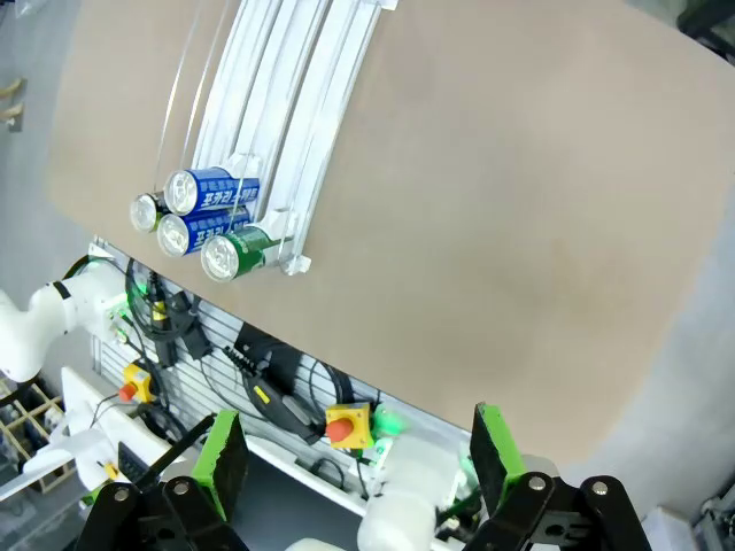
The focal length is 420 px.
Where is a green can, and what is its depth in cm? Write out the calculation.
Pixel: (231, 255)
Endpoints: (234, 232), (247, 272)
Span in pixels = √((247 - 234)² + (272 - 232)²) = 42 px
Physical span ≈ 4.7 cm
Depth = focal length · physical span / span in pixels = 420 · 4.7 / 42 = 47.0 cm
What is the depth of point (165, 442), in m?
0.947
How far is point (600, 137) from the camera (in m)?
0.406
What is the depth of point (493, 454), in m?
0.111
